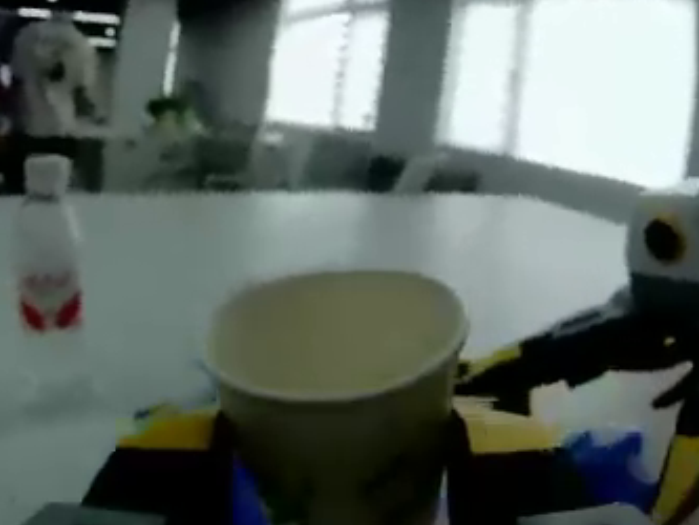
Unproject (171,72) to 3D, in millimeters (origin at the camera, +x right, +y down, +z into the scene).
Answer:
(-2210, -2317, 4836)

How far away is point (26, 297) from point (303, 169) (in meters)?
2.503

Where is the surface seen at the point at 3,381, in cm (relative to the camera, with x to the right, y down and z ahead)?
(-26.7, 10.1, 26.1)

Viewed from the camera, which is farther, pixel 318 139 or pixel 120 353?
pixel 318 139

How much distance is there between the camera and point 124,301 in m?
0.444

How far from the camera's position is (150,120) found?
3.139 meters

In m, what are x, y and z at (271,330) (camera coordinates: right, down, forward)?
(-0.020, 0.018, 0.115)

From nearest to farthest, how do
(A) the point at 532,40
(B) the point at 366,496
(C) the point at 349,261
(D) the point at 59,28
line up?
(B) the point at 366,496
(C) the point at 349,261
(D) the point at 59,28
(A) the point at 532,40

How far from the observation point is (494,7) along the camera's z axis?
249.2cm

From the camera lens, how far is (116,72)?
4316 mm

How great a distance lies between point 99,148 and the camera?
2.583m

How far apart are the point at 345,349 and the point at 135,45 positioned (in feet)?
18.313

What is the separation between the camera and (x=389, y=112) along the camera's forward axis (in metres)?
3.247

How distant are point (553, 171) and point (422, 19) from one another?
1.504 m

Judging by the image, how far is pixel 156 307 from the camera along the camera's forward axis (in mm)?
445

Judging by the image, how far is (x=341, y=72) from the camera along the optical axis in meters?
3.594

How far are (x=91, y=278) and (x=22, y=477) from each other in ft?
1.088

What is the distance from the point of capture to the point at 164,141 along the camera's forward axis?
9.399 feet

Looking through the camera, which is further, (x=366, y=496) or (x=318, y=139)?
(x=318, y=139)

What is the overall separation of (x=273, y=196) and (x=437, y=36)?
2.356 m

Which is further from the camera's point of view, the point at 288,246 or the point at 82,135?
the point at 82,135

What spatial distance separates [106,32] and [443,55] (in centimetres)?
406.8

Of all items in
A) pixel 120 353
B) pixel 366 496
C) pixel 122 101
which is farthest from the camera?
pixel 122 101
